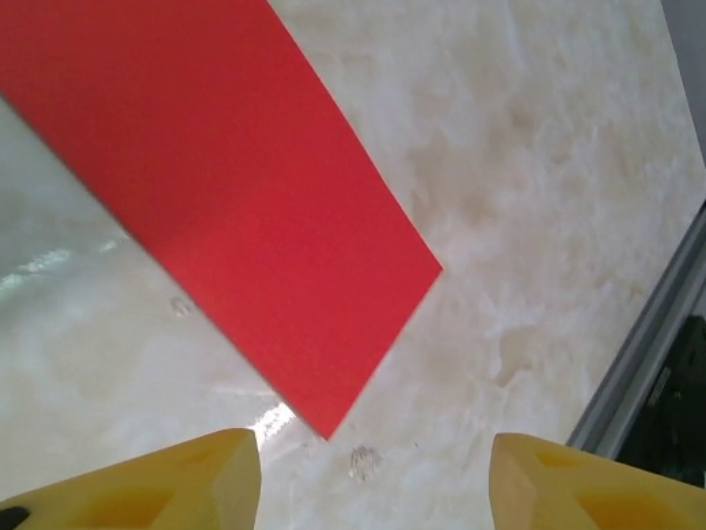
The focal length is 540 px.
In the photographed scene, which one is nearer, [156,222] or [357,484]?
[156,222]

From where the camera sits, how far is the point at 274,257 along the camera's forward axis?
19.3cm

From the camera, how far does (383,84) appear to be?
232mm

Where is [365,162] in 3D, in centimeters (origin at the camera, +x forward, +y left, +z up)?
(22.3, -0.6, 4.3)

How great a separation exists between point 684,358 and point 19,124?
450mm

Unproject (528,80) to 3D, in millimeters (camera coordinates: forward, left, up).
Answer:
(306, -103, 107)

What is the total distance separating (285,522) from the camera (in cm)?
19.0

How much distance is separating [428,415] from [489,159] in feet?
0.439

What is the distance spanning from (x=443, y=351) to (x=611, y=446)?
0.169m

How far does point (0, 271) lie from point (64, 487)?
3.67 inches

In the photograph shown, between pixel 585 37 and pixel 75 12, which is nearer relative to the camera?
pixel 75 12

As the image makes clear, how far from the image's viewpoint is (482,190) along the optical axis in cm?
27.2

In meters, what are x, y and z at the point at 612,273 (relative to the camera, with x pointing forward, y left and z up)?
(0.359, -0.178, -0.006)

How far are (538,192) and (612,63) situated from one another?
0.502 ft

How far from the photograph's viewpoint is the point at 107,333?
15.7 cm

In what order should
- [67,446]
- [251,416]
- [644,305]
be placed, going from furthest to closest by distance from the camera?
[644,305], [251,416], [67,446]

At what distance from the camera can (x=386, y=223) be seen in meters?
0.229

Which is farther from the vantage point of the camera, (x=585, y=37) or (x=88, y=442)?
(x=585, y=37)

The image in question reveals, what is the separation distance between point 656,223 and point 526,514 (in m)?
0.406

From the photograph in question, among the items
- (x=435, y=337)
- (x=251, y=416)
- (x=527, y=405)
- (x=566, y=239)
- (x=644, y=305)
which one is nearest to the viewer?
(x=251, y=416)

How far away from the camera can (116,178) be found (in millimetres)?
161

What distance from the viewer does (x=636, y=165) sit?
394 millimetres

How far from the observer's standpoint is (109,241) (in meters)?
0.159
